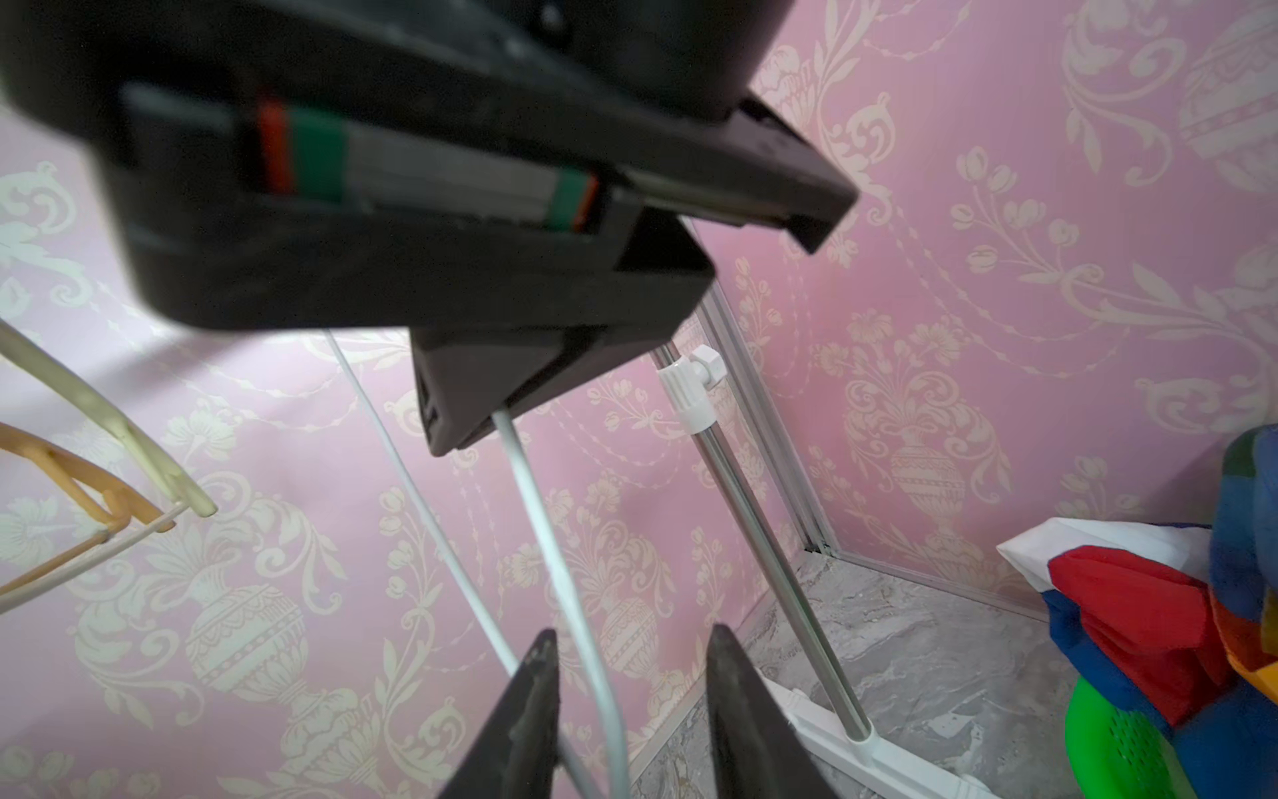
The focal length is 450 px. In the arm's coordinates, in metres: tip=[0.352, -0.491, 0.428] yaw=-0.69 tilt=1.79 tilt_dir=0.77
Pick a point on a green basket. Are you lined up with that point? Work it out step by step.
Green basket: pixel (1125, 764)
Spot straight below the gripper: (634, 646)
Gap right in the picture ≈ 0.184 m
Gap up in the picture ≈ 0.146 m, after correcting for the viewing angle (in raw pixels, the point is below the landing spot)
Picture right, in the arm's axes = (cos(yaw), sin(yaw)) = (cos(-0.69), sin(-0.69)) = (0.771, -0.637)
Picture up, in the arm's axes = (-sin(yaw), cos(yaw)) = (0.637, 0.771)
Move = gap right × picture right + gap up × picture up = 0.184 × (0.771, -0.637) + 0.146 × (0.637, 0.771) = (0.235, -0.005) m
Goal = tip + move = (0.352, -0.491) + (0.235, -0.005) = (0.587, -0.496) m
Distance to move = √(0.235² + (-0.005)²) = 0.235 m
Lined up (within 0.02 m)? 0.235 ≥ 0.02, so no
